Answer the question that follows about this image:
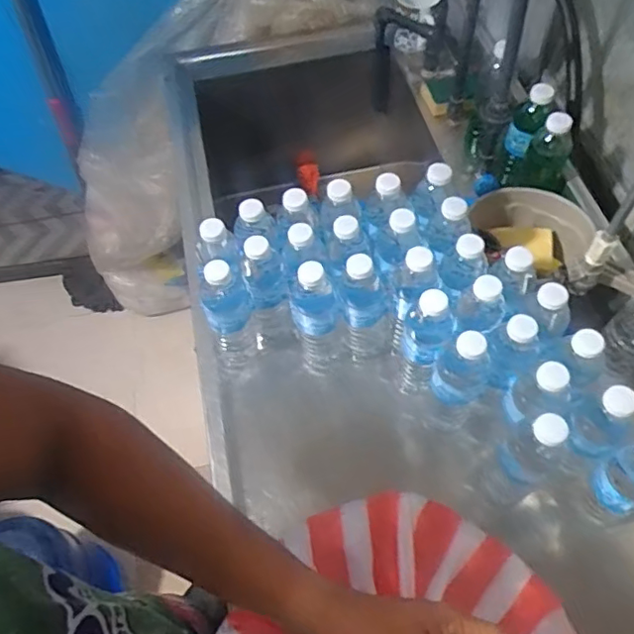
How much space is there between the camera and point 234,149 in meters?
1.375

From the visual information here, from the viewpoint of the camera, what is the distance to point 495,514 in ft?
2.440

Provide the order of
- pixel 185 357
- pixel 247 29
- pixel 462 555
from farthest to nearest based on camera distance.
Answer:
pixel 185 357 → pixel 247 29 → pixel 462 555

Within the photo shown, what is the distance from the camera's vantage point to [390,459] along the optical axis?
753 mm

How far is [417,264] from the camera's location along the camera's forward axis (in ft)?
2.235

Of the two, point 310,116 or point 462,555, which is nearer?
point 462,555

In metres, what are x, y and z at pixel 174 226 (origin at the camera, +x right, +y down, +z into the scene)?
(-0.351, -0.224, 1.405)

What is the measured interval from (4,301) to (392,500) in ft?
5.884

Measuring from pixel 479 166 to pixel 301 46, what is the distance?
0.482 m

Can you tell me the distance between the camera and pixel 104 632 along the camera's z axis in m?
0.379

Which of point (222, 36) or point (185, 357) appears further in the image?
point (185, 357)

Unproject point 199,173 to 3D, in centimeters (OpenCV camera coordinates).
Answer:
(-29.5, -36.0, 143.2)

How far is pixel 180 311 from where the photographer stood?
1.821 metres

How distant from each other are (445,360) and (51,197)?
1838 mm

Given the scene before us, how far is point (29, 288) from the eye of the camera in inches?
75.29

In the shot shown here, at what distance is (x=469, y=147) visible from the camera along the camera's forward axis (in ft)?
3.263

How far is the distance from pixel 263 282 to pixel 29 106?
3.378 ft

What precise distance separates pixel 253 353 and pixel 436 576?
0.447 meters

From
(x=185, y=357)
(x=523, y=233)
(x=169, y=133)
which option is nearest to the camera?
(x=523, y=233)

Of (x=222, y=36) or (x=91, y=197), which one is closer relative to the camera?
(x=222, y=36)

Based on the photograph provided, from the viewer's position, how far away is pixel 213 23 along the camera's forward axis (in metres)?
1.309

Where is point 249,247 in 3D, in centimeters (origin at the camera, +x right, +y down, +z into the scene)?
(-8.4, -8.7, 70.8)

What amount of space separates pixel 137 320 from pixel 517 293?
1.425 meters
